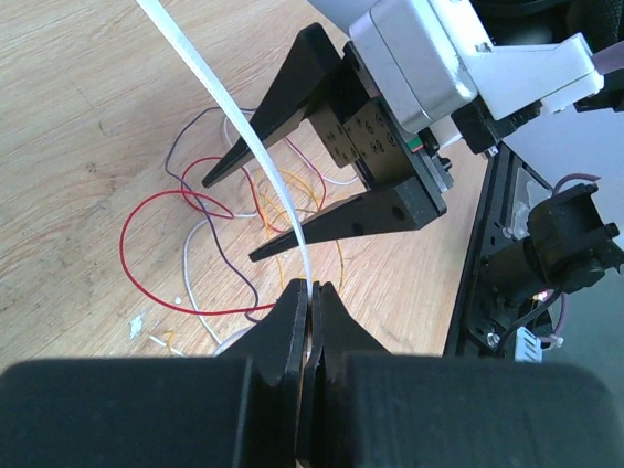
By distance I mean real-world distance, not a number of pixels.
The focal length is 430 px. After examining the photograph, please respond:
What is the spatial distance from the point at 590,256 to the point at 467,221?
0.179m

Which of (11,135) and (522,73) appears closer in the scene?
(522,73)

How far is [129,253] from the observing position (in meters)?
0.318

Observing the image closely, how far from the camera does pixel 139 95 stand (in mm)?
394

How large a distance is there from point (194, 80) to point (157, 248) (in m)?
0.201

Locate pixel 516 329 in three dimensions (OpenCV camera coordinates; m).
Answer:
(0.231, 0.108, 0.486)

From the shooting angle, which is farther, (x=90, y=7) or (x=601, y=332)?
(x=601, y=332)

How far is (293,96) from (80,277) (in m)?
0.195

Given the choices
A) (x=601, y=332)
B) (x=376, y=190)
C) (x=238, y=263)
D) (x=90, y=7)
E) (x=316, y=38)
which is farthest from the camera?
(x=601, y=332)

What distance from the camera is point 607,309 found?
65.0 centimetres

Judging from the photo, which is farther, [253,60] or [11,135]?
[253,60]

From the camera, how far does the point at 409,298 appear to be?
1.460 feet

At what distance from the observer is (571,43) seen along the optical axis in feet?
0.402

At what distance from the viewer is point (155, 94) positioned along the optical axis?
0.405 m

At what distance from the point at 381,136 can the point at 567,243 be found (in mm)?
301

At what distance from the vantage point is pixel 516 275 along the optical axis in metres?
0.478

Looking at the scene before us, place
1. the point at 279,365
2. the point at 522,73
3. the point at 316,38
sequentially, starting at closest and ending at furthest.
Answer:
the point at 279,365, the point at 522,73, the point at 316,38

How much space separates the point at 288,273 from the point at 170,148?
6.01 inches

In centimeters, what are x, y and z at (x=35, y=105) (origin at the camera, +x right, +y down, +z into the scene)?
(-21.7, -10.1, 33.7)

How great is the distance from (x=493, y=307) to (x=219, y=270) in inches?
12.52

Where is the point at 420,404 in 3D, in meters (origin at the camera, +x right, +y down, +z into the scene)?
(0.008, 0.013, 0.032)

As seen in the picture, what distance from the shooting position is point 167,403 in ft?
0.105

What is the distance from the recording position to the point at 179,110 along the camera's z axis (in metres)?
0.410
